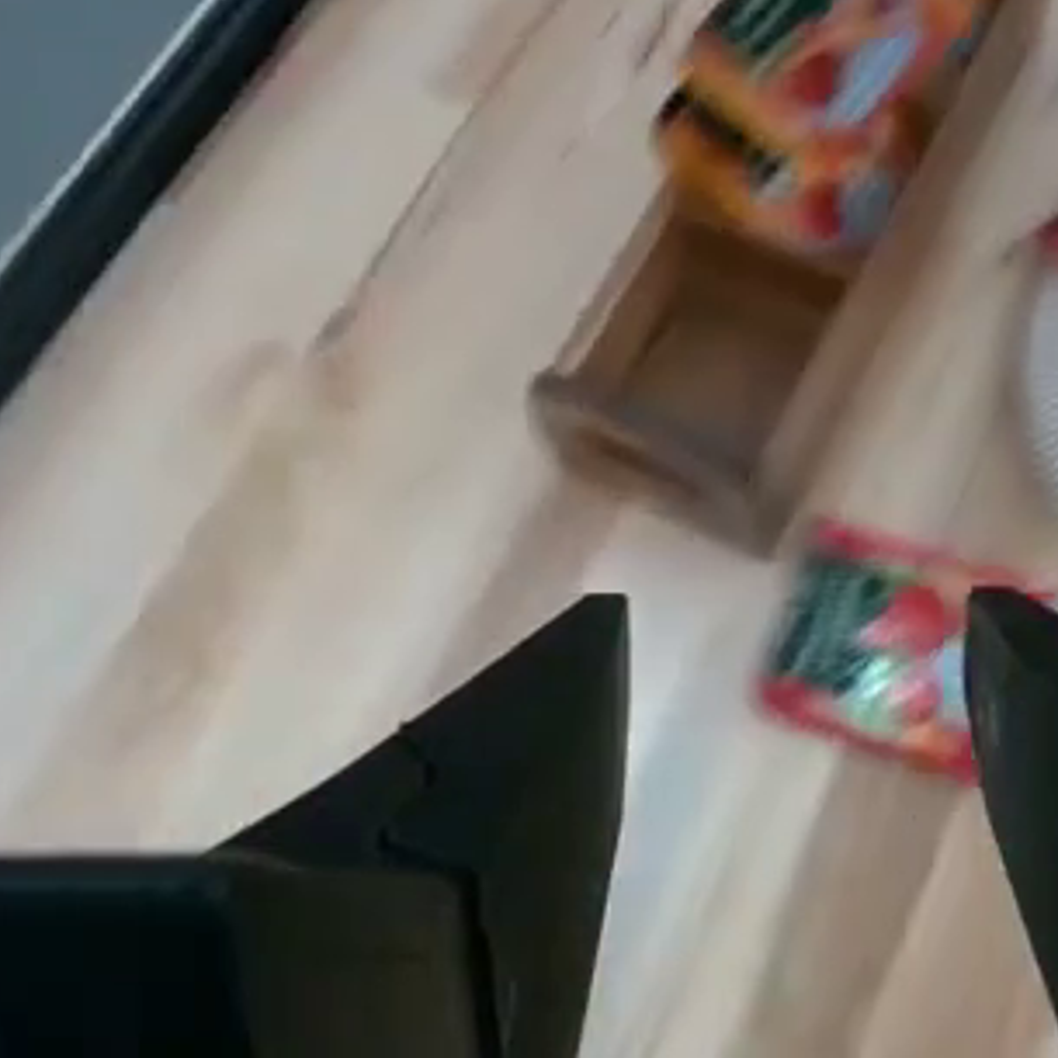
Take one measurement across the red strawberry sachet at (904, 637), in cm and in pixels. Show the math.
Actual span ≈ 6.4 cm
Edges: (868, 745), (934, 548)
Span in the image = sqrt((934 - 868)^2 + (745 - 548)^2) = 208 px
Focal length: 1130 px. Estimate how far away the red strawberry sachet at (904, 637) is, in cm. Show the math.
Depth = focal length * actual span / span in the image = 1130 * 6.4 / 208 = 34.8 cm
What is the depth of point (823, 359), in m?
0.332
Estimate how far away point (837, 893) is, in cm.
31.8
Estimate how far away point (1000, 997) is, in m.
0.304
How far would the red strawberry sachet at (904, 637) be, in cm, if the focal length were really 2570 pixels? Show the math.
Depth = focal length * actual span / span in the image = 2570 * 6.4 / 208 = 79.1 cm
